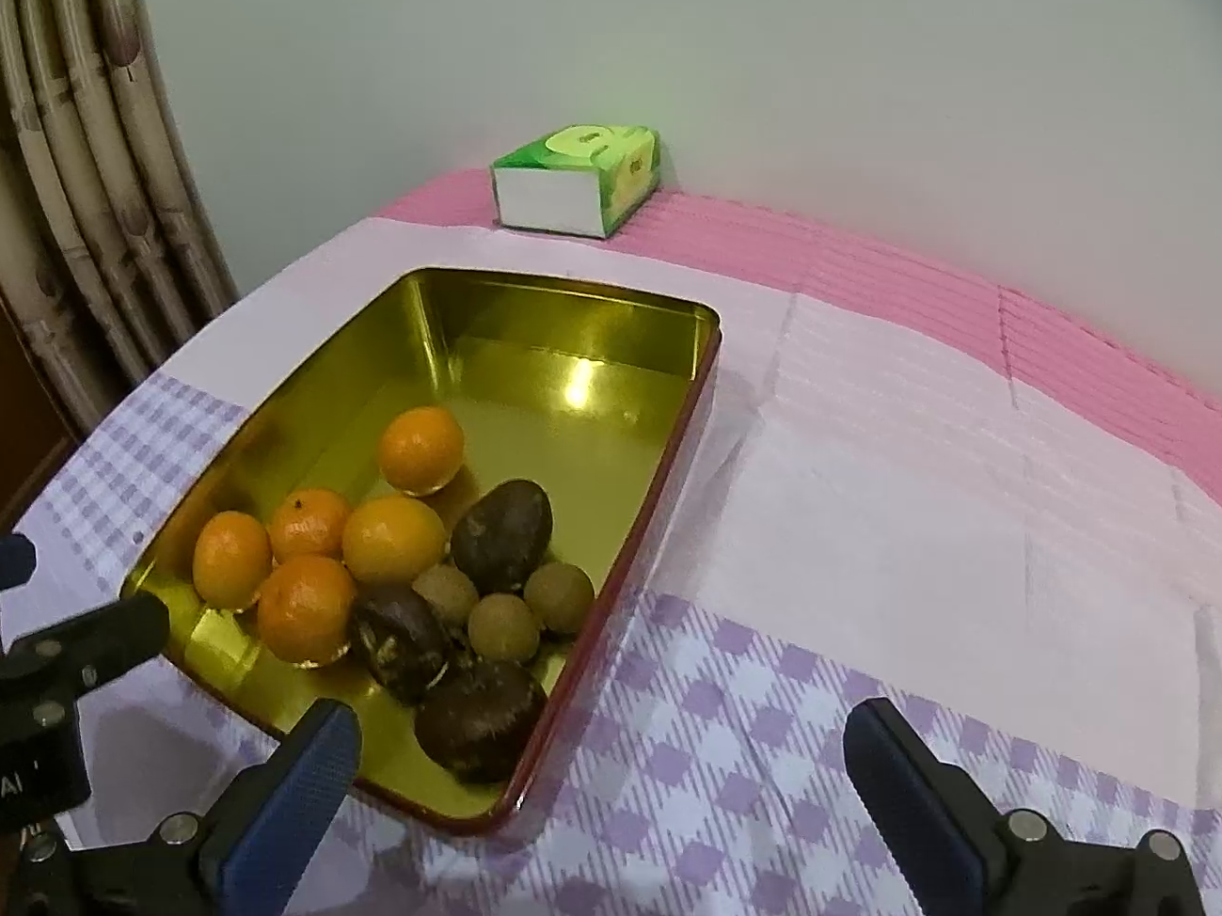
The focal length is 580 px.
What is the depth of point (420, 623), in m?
0.175
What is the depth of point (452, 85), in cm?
44.7
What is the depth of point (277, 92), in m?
0.513
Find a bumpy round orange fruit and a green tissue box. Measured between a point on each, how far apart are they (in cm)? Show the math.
Bumpy round orange fruit: at (420, 451), depth ~ 22.4 cm
Green tissue box: at (577, 180), depth ~ 36.3 cm
Gap across the image ~ 23.1 cm
Depth gap = 36.3 - 22.4 = 13.9 cm
Total distance = sqrt(gap across the image**2 + depth gap**2) = sqrt(23.1**2 + 13.9**2) = 27.0 cm
